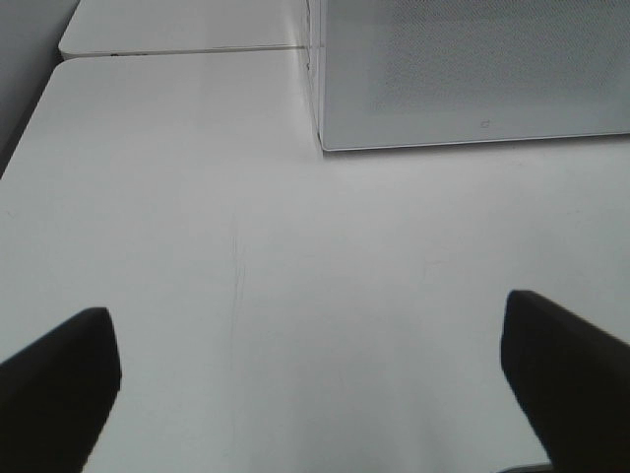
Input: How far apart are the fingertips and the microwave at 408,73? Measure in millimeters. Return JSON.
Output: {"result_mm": 386}
